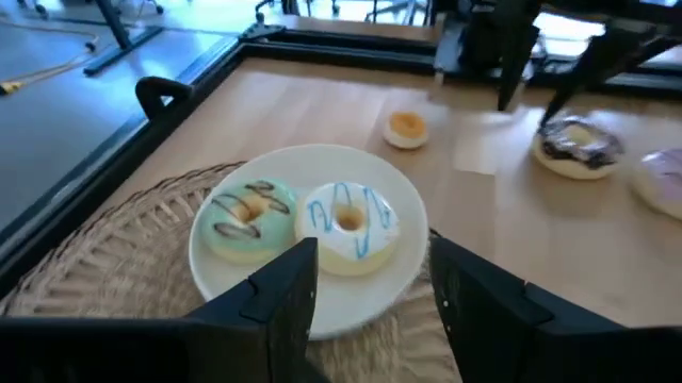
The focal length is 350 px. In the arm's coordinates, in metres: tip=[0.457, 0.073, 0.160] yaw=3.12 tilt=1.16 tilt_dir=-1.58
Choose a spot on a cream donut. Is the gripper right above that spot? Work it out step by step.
Cream donut: pixel (348, 219)
Where the gripper would land: below the image
Error right in the image ~ -0.010 m
Error up in the image ~ 0.120 m
Image right, in the arm's axes = (cos(yaw), sin(yaw)) = (cos(3.12), sin(3.12)) = (-1.000, 0.022)
Image up, in the arm's axes = (-sin(yaw), cos(yaw)) = (-0.022, -1.000)
Move = error right * image right + error up * image up = -0.010 * (-1.000, 0.022) + 0.120 * (-0.022, -1.000) = (0.007, -0.120) m
New position = tip + move = (0.457, 0.073) + (0.007, -0.120) = (0.464, -0.047) m
Distance to move = sqrt(0.007**2 + (-0.120)**2) = 0.120 m
Lined up (within 0.02 m)? 0.120 >= 0.02, so no
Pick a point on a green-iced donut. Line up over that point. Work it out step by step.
Green-iced donut: pixel (244, 216)
Where the gripper would land: below the image
Error right in the image ~ -0.098 m
Error up in the image ~ 0.133 m
Image right, in the arm's axes = (cos(yaw), sin(yaw)) = (cos(3.12), sin(3.12)) = (-1.000, 0.022)
Image up, in the arm's axes = (-sin(yaw), cos(yaw)) = (-0.022, -1.000)
Move = error right * image right + error up * image up = -0.098 * (-1.000, 0.022) + 0.133 * (-0.022, -1.000) = (0.095, -0.135) m
New position = tip + move = (0.457, 0.073) + (0.095, -0.135) = (0.552, -0.062) m
Distance to move = sqrt(0.095**2 + (-0.135)**2) = 0.165 m
Lined up to begin with (within 0.02 m)? 0.165 >= 0.02, so no
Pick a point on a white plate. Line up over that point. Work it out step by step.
White plate: pixel (343, 297)
Where the gripper would land: below the image
Error right in the image ~ -0.014 m
Error up in the image ~ 0.069 m
Image right, in the arm's axes = (cos(yaw), sin(yaw)) = (cos(3.12), sin(3.12)) = (-1.000, 0.022)
Image up, in the arm's axes = (-sin(yaw), cos(yaw)) = (-0.022, -1.000)
Move = error right * image right + error up * image up = -0.014 * (-1.000, 0.022) + 0.069 * (-0.022, -1.000) = (0.012, -0.069) m
New position = tip + move = (0.457, 0.073) + (0.012, -0.069) = (0.469, 0.004) m
Distance to move = sqrt(0.012**2 + (-0.069)**2) = 0.070 m
Lined up to begin with (within 0.02 m)? 0.070 >= 0.02, so no
